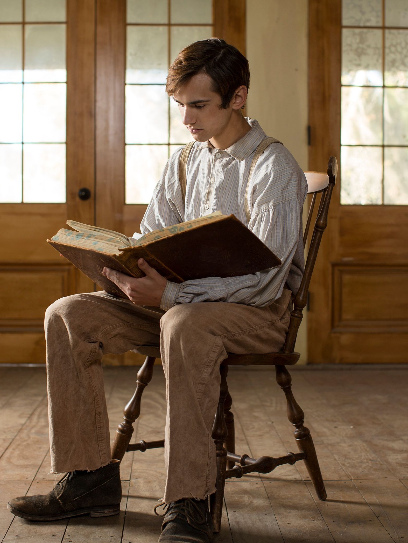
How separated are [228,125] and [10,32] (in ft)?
7.72

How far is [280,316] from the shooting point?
5.28 ft

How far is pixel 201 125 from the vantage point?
1673mm

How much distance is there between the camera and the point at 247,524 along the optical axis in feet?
5.10

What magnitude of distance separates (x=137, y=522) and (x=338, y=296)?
2275mm

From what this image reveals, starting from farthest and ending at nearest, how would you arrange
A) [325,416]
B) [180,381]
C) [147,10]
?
[147,10] > [325,416] > [180,381]

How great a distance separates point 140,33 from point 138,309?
93.5 inches

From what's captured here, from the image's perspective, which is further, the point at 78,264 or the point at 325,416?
the point at 325,416

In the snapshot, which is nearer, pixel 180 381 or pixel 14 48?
pixel 180 381

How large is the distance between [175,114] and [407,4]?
1.44 metres

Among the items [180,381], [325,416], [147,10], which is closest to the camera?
[180,381]

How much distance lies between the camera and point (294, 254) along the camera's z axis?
1594mm

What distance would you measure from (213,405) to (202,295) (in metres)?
0.25

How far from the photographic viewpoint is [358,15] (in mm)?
3595

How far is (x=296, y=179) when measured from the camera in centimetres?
158

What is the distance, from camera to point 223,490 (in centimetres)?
151

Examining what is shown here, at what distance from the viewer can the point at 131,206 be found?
140 inches

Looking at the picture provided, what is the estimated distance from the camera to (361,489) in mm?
1797

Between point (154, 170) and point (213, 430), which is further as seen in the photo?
point (154, 170)

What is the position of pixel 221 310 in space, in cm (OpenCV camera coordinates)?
(4, 9, 146)

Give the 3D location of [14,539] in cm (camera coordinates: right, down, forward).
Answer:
(-43, 61, 146)

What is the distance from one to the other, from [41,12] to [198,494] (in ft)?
9.81

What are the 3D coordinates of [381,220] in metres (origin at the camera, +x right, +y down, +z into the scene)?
(0.99, -0.28, 3.61)
